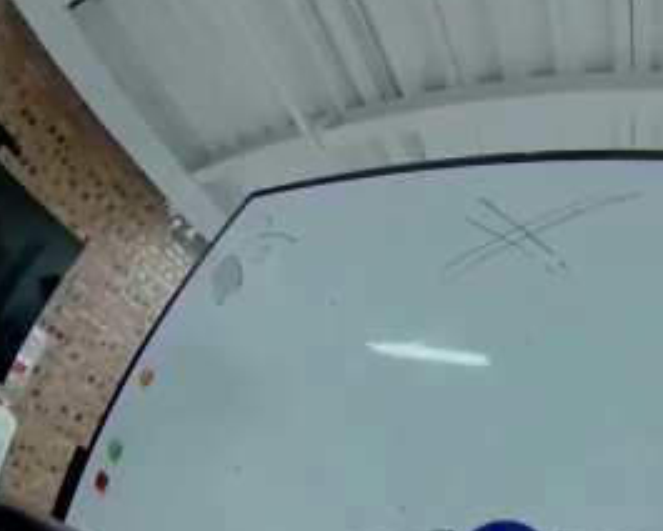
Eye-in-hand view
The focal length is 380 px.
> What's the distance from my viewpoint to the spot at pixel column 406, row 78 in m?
1.816 m.
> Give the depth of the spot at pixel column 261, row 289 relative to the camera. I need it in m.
0.584 m.
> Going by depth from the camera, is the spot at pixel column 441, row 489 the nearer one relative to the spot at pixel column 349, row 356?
Yes.
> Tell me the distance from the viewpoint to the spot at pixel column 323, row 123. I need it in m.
2.149 m.
